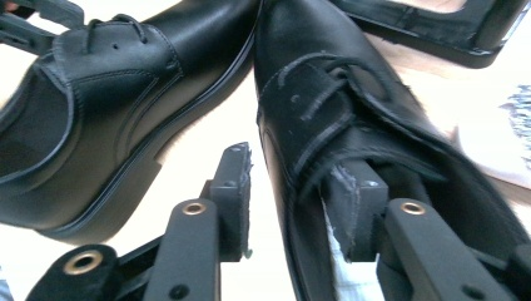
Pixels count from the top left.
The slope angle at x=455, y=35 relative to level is 1°.
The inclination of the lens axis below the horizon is 61°.
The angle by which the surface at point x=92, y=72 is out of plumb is 38°.
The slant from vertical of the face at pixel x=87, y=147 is 4°.
